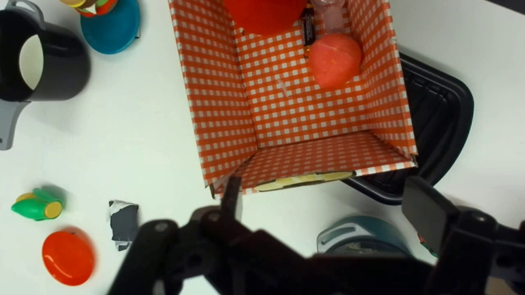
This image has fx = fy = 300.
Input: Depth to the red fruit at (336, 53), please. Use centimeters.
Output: 27.7 centimeters
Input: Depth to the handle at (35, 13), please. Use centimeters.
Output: 39.1 centimeters
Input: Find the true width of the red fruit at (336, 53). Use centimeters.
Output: 4.8 centimeters
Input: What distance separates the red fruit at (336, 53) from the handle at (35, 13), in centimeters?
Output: 39.0 centimeters
